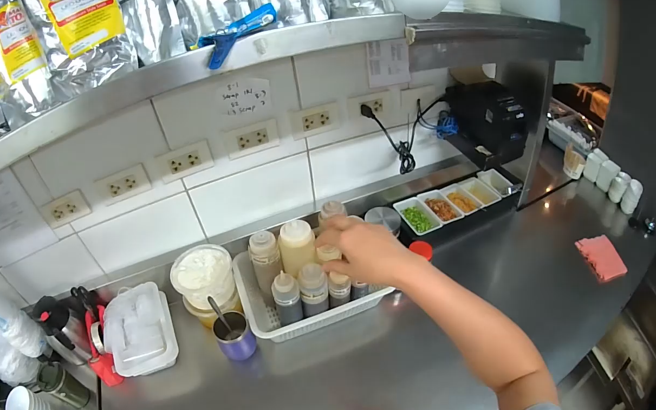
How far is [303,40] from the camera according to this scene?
1.147ft

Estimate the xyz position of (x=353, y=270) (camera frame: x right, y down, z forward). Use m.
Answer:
(0.034, 0.084, 0.424)

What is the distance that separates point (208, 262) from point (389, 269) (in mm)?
480

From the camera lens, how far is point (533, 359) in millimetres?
308

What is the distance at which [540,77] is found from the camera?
0.757m

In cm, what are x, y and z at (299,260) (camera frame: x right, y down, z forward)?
(-6.0, 11.7, 69.3)

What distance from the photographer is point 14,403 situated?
0.405m

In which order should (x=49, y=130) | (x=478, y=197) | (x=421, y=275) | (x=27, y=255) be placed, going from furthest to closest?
(x=478, y=197) > (x=27, y=255) > (x=421, y=275) > (x=49, y=130)

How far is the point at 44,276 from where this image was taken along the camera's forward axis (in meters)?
0.625

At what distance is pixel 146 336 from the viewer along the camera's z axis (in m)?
0.594

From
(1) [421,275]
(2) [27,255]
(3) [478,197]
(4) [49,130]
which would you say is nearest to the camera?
(4) [49,130]

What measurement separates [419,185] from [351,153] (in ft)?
0.890

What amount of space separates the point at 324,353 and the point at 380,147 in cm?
54.9

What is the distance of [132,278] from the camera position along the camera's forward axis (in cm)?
77.0

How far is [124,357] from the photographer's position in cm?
59.2

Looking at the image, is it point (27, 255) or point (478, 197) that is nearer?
point (27, 255)

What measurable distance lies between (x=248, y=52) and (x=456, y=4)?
356mm

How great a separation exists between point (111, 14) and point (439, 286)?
0.486 m

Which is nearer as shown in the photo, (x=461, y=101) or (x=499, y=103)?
(x=499, y=103)

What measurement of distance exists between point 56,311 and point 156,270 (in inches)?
11.82

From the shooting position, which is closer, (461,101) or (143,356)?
(143,356)

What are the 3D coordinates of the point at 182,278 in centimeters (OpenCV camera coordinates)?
(-32.2, 16.4, 68.1)

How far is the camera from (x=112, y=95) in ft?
0.927
